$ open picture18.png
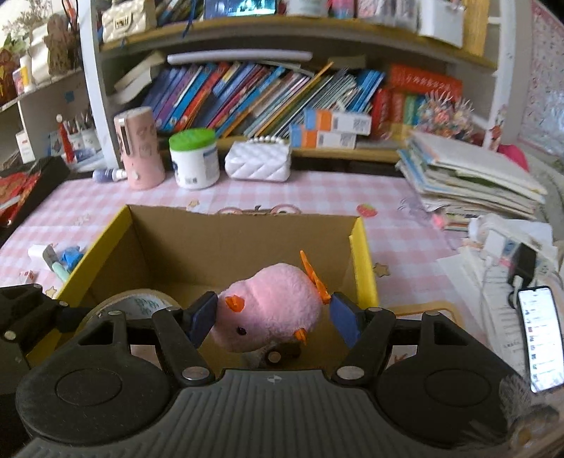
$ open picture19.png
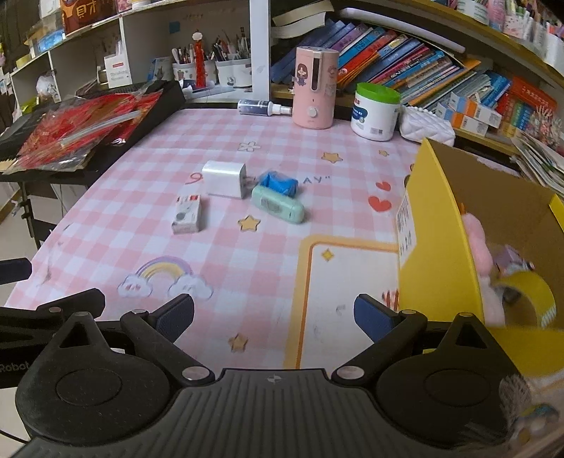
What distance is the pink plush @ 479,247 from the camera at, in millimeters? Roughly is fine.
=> The camera is 219 mm from the pink plush @ 479,247.
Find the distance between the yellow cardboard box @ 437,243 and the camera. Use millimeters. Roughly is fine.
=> Looks like 176 mm.
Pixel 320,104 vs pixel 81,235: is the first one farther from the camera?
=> yes
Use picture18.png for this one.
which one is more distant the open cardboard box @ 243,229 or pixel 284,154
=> pixel 284,154
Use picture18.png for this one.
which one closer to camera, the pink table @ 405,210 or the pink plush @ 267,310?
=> The pink plush is nearer the lens.
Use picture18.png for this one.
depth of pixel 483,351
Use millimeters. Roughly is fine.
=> Depth: 53 mm.
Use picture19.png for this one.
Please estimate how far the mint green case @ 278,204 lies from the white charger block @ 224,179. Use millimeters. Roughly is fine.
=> They're about 76 mm apart.
